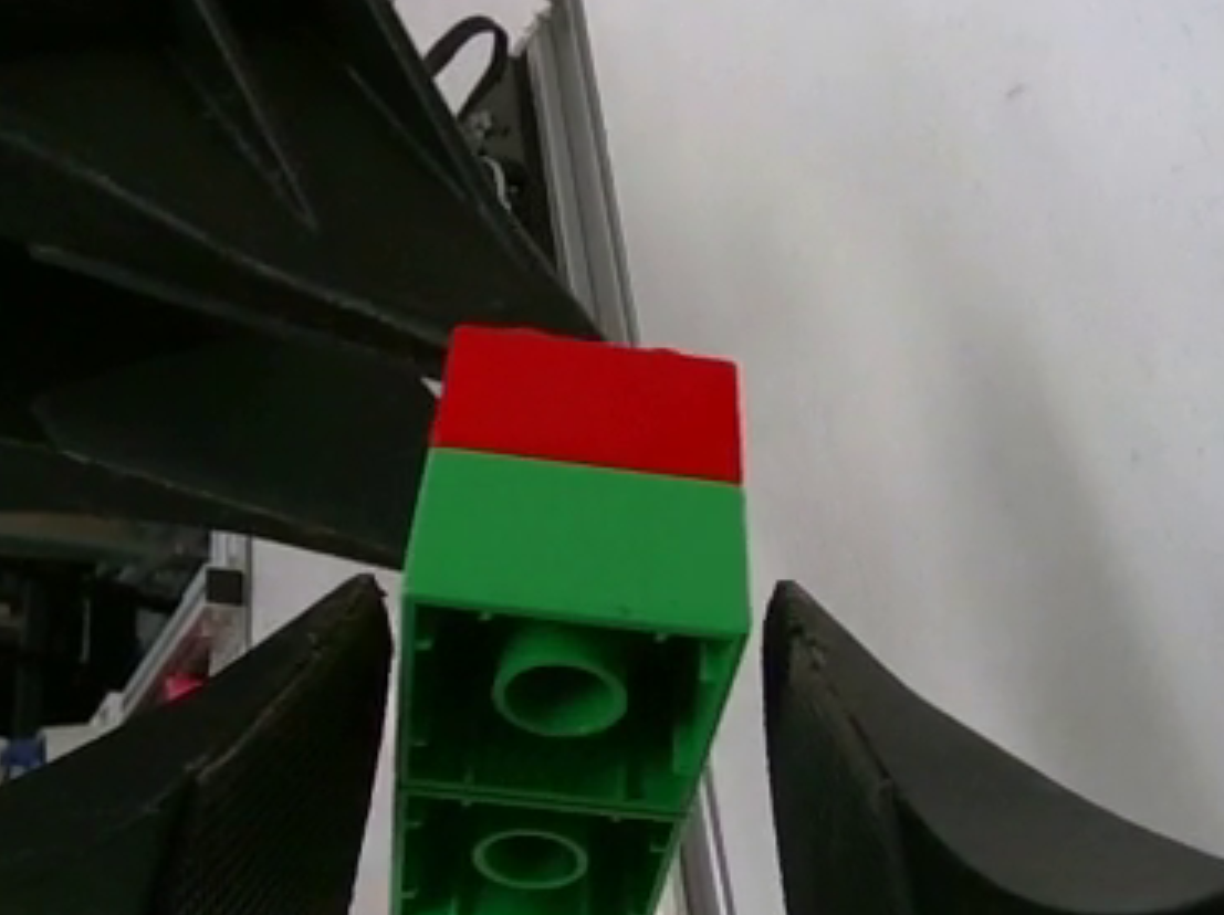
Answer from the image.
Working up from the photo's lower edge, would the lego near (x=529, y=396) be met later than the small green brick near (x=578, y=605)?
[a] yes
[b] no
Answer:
[a]
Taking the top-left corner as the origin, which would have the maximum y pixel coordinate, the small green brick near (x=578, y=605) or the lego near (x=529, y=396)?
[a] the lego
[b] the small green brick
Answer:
[b]
